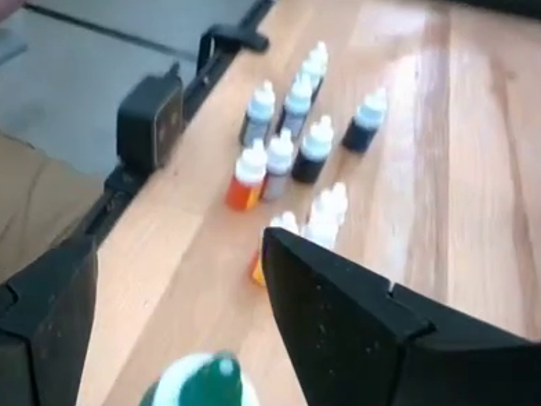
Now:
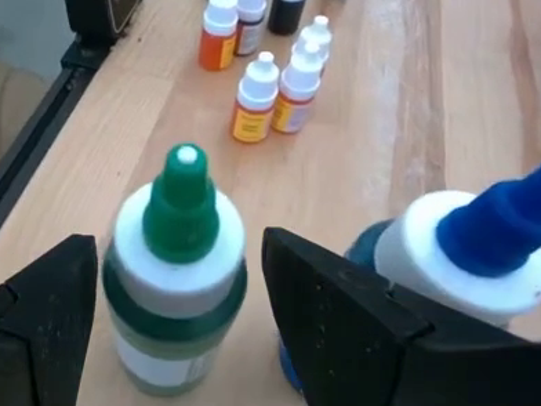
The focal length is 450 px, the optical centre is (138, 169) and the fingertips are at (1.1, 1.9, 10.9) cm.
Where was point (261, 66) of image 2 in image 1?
[284, 220]
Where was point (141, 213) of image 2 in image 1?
[178, 390]
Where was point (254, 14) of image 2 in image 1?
[280, 168]
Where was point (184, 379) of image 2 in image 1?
out of view
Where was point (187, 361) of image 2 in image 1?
out of view
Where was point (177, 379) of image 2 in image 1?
out of view
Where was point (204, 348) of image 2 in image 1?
out of view
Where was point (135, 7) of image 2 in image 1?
[175, 141]
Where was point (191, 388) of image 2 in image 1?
out of view
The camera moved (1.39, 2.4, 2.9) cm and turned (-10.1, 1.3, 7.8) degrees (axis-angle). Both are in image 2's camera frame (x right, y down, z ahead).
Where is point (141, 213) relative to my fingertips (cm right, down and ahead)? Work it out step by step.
In image 1: (178, 390)
Lens distortion: small
Without the rotation = (178, 390) rotated by (10.1, -1.3, -7.8) degrees = (188, 292)
Parallax in y = 292 - 213 = 79 px
Pixels from centre = 292 - 169 = 123 px
Depth = (focal length * move down - pixels from centre * move ahead) / parallax = (450 * 2.4 - 123 * 2.9) / 79 = (1080 - 356.7) / 79 = 723.3 / 79 = 9.2 cm
Right of the camera = (x - centre x) * depth / focal length = (141 - 138) * 9.2 / 450 = 0.1 cm
Down from the camera = (y - centre y) * depth / focal length = (213 - 169) * 9.2 / 450 = 0.9 cm
From the fingertips = (right, down, depth) - fingertips = (0.1, 0.9, 9.2) - (1.1, 1.9, 10.9) = (-1.0, -1.0, -1.7) cm
Is that point where the fingertips would close? maybe
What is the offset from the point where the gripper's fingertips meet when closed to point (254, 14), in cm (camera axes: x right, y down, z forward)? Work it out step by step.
In image 1: (280, 168)
Lens distortion: small
Without the rotation = (280, 168) rotated by (10.1, -1.3, -7.8) degrees = (265, 69)
Parallax in y = 69 - 14 = 55 px
Pixels from centre = 69 - 169 = -100 px
Depth = (focal length * move down - pixels from centre * move ahead) / parallax = (450 * 2.4 - (-100) * 2.9) / 55 = (1080 - (-290)) / 55 = 1370 / 55 = 24.9 cm
Right of the camera = (x - centre x) * depth / focal length = (254 - 138) * 24.9 / 450 = 6.4 cm
Down from the camera = (y - centre y) * depth / focal length = (14 - 169) * 24.9 / 450 = -8.6 cm
From the fingertips = (right, down, depth) - fingertips = (6.4, -8.6, 24.9) - (1.1, 1.9, 10.9) = (5.3, -10.5, 14.0) cm
Is that point where the fingertips would close? no
